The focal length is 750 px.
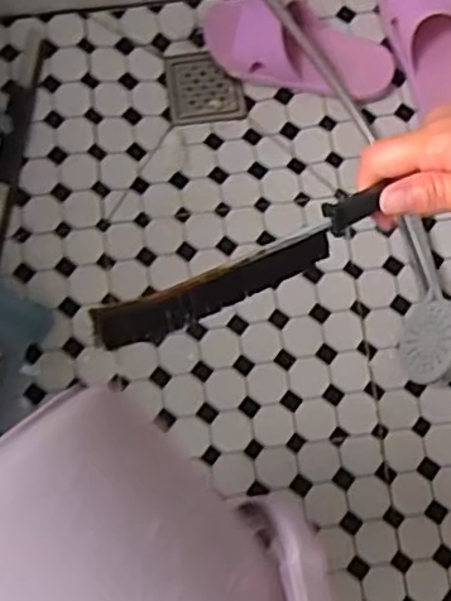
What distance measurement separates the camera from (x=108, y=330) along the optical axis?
13.40 inches

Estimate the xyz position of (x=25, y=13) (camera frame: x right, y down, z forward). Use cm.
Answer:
(-26.1, -37.6, 101.2)

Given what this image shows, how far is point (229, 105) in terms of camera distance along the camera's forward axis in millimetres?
1007

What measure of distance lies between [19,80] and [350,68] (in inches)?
16.63

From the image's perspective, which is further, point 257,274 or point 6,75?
point 6,75

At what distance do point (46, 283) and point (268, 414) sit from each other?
0.313 meters

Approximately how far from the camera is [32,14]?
1.014m

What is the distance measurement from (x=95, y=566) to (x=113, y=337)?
0.102 m

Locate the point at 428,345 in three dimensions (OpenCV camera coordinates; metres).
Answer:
(0.231, 0.051, 0.839)

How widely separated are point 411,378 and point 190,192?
1.179 feet

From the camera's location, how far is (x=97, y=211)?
37.57 inches

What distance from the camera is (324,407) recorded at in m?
0.885

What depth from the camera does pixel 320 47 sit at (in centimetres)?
95.2

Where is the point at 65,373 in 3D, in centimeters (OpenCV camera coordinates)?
(-19.0, 8.7, 89.6)

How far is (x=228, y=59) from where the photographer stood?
1.000 m

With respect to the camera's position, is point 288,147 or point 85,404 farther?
point 288,147

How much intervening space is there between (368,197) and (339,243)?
22.97 inches

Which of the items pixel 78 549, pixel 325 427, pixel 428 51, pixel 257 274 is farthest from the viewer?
pixel 428 51

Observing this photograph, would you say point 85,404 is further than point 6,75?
No

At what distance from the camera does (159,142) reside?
3.219 ft

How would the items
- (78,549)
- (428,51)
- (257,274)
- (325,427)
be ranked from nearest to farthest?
(78,549) < (257,274) < (325,427) < (428,51)

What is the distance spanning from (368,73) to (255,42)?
151mm

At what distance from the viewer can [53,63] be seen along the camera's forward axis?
1.004 metres
